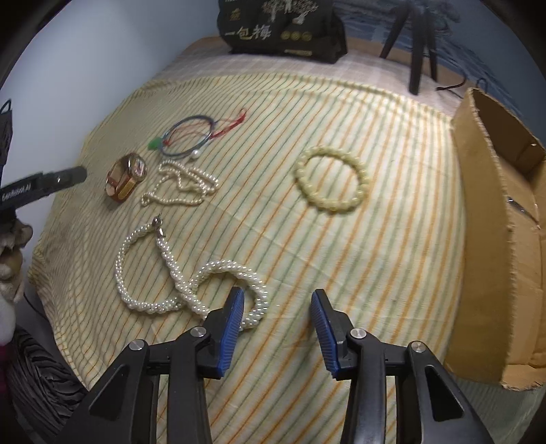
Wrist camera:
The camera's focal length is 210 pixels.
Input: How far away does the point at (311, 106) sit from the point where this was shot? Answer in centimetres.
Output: 18.9 cm
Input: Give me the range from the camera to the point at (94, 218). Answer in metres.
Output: 0.195 m
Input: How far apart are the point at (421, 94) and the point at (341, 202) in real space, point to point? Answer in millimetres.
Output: 241 mm
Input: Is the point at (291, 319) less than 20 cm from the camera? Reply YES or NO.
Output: YES
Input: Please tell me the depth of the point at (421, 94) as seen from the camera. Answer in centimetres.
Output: 18.8 cm
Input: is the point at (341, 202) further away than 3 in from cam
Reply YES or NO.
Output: YES
